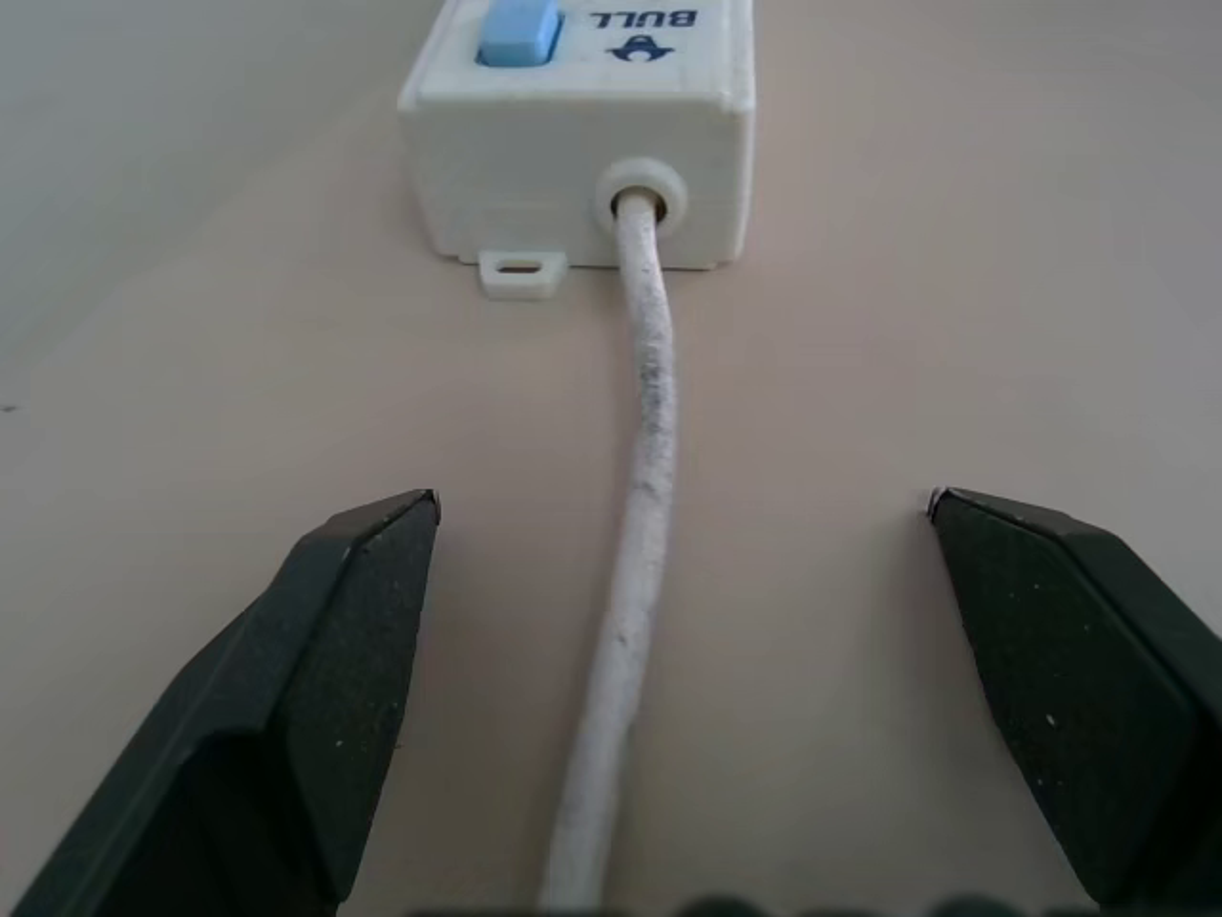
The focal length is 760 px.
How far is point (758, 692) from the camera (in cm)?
8.8
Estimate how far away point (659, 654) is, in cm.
8.9
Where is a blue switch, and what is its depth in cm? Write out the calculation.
Position in the image: (520, 33)
Edges: (482, 34), (558, 34)
Size in pixels = 558 - 482 = 76 px
Real size: about 1.2 cm
Distance = focal length * real size / size in pixels = 760 * 1.2 / 76 = 12.0 cm
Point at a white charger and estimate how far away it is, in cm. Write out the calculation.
Position in the image: (541, 106)
Edges: (411, 149), (753, 149)
Size in pixels = 753 - 411 = 342 px
Real size: about 5.2 cm
Distance = focal length * real size / size in pixels = 760 * 5.2 / 342 = 11.6 cm
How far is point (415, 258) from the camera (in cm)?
13.6
